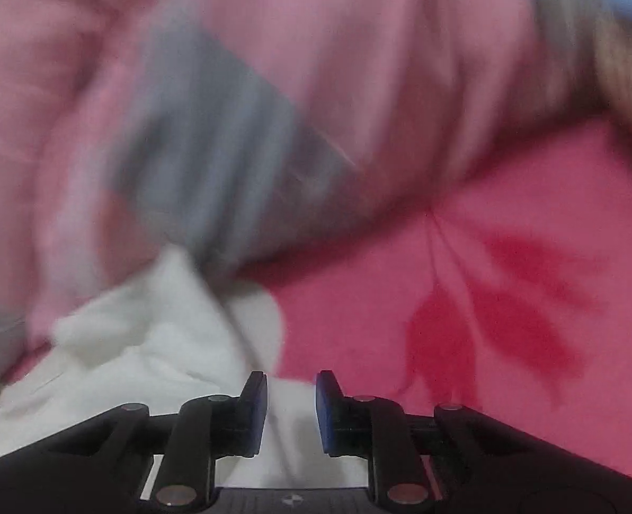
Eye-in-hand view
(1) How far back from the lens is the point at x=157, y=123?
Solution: Its depth is about 19.8 centimetres.
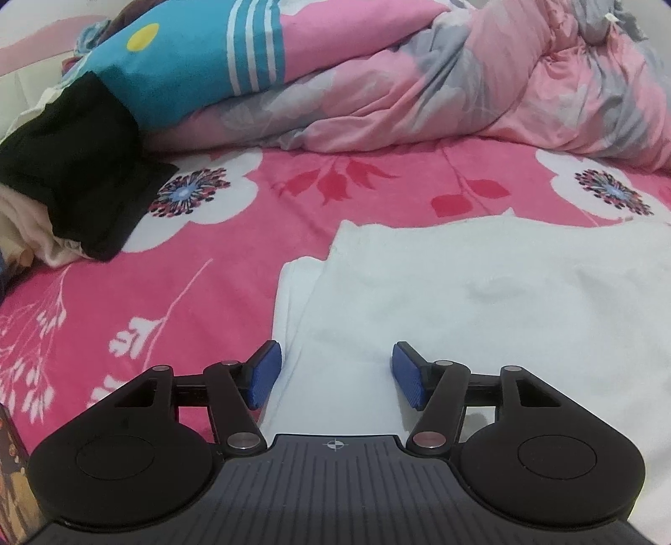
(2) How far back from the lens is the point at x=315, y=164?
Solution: Its depth is about 38.2 centimetres.
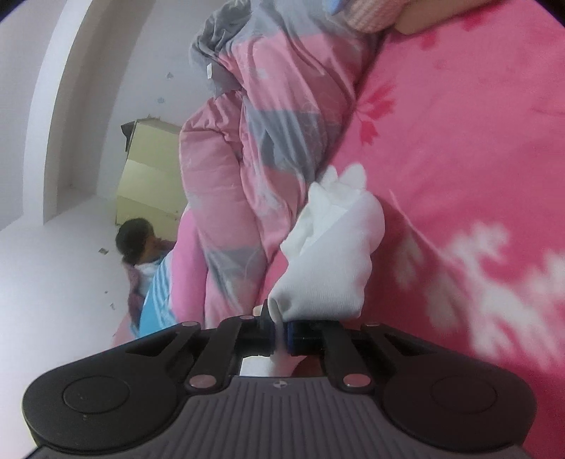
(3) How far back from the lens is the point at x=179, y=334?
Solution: Its depth is about 8.2 centimetres.
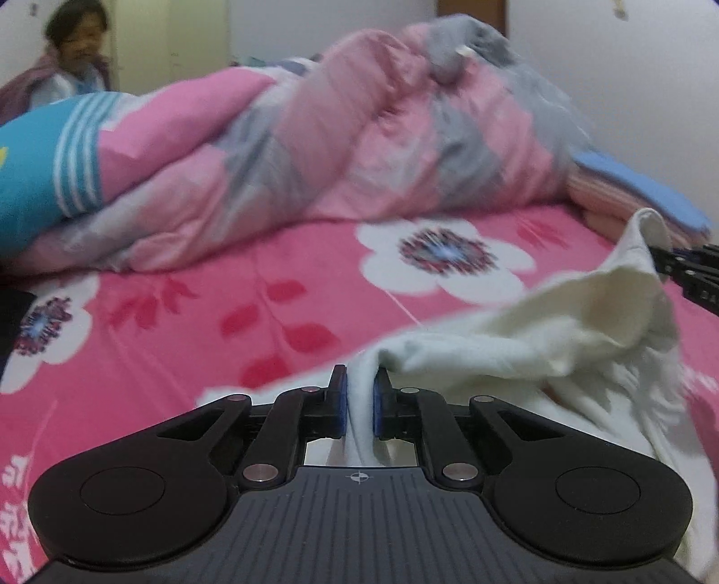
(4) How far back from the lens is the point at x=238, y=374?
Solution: Its depth is about 27.4 centimetres.
